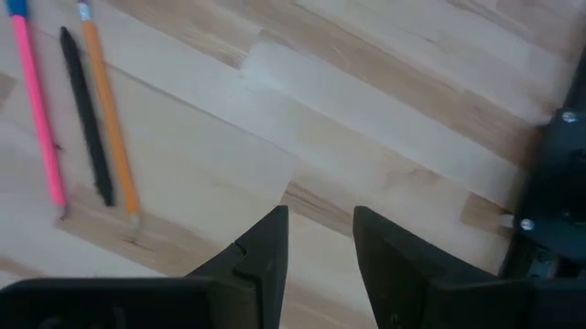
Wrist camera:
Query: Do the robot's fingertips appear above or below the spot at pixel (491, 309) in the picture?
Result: Above
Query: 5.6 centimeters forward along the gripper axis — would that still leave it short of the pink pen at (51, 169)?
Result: Yes
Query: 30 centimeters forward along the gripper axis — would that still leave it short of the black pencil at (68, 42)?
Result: No
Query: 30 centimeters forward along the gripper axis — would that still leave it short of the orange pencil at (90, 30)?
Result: No
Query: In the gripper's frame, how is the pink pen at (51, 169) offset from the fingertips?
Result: Left: 19.8 centimeters, then down: 2.6 centimeters, then forward: 11.6 centimeters
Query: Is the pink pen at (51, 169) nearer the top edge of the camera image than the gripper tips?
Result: Yes
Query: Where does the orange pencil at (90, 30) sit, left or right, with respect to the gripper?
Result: Left
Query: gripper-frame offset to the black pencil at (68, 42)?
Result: Left: 18.9 centimeters, then up: 6.6 centimeters, then forward: 15.6 centimeters
